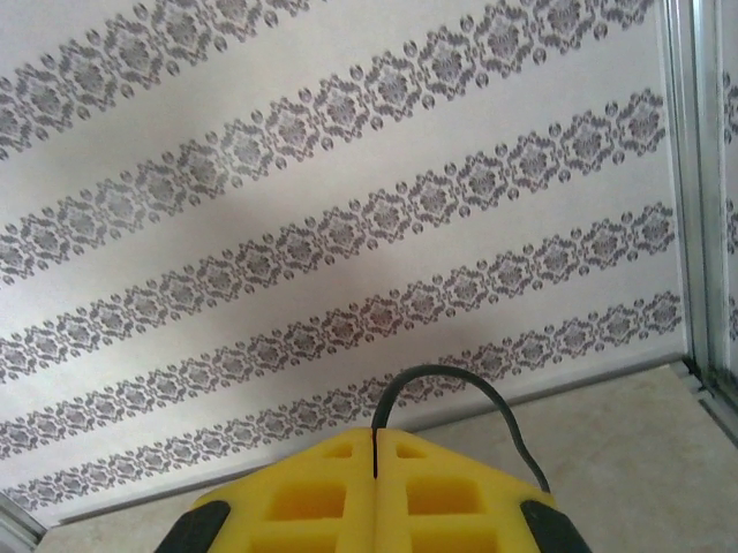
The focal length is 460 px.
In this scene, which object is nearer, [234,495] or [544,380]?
[234,495]

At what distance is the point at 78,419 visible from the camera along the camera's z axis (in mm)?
736

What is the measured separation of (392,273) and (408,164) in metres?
0.144

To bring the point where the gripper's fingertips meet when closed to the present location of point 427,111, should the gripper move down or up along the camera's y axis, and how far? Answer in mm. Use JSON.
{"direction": "up", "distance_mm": 220}

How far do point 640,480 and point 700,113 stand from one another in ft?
1.322

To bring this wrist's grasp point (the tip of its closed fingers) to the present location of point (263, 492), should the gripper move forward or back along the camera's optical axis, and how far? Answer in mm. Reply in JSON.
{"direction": "back", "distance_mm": 27}

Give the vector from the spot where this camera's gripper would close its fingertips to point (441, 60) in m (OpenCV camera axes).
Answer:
(0.073, -0.263, 0.371)

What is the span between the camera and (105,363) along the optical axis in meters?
0.677

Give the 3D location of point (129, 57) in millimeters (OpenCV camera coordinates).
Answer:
(-251, -235, 470)

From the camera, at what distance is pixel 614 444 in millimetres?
558

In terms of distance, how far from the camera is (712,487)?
47.8 centimetres

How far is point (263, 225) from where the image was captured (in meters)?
0.562

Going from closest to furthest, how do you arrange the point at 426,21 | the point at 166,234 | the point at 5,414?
the point at 426,21
the point at 166,234
the point at 5,414

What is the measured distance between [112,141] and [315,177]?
23.5 cm

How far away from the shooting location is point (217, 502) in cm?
6.4

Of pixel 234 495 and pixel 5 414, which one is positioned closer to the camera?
pixel 234 495

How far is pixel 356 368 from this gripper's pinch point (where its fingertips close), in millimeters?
583

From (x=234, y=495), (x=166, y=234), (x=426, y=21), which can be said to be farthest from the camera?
(x=166, y=234)

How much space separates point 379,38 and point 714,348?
57.9cm

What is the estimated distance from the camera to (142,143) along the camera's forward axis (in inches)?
20.27

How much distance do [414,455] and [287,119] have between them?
479 mm

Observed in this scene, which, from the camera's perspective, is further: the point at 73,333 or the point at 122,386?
the point at 122,386

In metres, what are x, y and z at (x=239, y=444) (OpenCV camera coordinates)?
(-0.217, 0.271, 0.753)

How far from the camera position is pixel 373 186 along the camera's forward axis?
0.534 meters

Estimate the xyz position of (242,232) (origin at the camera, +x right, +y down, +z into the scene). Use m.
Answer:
(-0.158, -0.062, 0.567)

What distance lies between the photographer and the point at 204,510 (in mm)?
61

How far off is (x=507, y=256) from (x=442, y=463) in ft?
1.737
